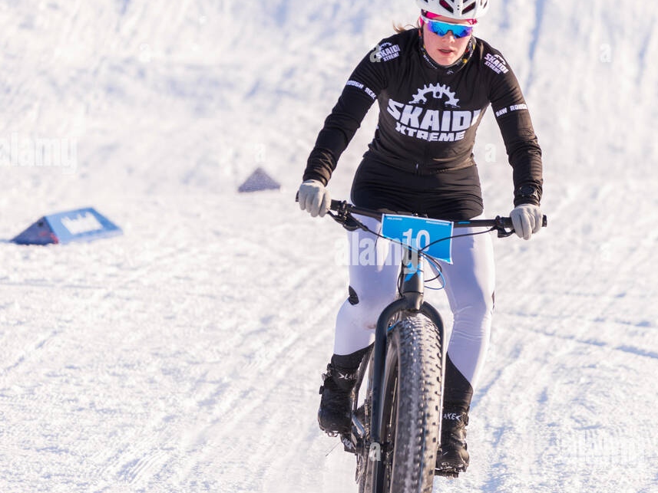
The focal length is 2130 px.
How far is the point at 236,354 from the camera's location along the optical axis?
14.3 meters

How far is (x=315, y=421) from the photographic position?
1185cm

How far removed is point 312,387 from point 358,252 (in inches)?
178

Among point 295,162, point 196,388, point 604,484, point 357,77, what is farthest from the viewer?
point 295,162

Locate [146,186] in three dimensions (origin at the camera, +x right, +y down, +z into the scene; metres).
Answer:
(-2.39, -0.78, 27.92)

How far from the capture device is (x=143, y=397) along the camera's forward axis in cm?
1246

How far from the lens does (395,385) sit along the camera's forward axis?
764 cm

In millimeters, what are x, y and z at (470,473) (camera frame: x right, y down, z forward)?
(691, 1111, 10397)

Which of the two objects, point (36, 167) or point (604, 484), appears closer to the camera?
point (604, 484)

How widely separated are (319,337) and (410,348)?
794 centimetres

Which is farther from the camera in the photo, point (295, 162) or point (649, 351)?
point (295, 162)

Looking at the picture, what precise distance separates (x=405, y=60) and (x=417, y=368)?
5.29 ft

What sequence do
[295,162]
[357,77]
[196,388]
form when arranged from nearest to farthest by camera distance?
[357,77], [196,388], [295,162]

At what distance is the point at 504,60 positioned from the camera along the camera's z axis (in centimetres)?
845

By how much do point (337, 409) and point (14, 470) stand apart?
6.77 ft

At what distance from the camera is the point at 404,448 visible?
22.8 feet

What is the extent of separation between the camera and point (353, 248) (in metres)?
8.66

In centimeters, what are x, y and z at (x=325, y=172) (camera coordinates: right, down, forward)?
(-1, -28, 810)

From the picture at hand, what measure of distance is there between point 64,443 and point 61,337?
3.79 m

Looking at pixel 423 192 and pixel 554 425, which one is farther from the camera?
pixel 554 425

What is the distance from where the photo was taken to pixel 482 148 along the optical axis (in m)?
30.5

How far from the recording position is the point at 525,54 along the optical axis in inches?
1322

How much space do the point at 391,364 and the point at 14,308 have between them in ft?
28.4
